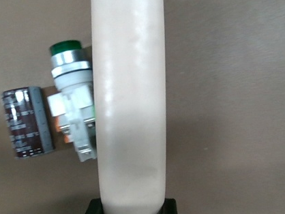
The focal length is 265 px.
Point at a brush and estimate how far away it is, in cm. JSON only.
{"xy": [131, 89], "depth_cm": 12.2}
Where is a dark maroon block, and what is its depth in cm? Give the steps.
Position in the image: (26, 121)
Edge pixels: (20, 88), (35, 154)
Span in pixels = √((35 - 20)² + (154 - 88)²) = 68 px
Real span ≈ 5.0 cm
Depth = focal length · real span / span in pixels = 265 · 5.0 / 68 = 19.5 cm
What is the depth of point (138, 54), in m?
0.12
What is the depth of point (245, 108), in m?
0.18
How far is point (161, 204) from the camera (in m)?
0.14
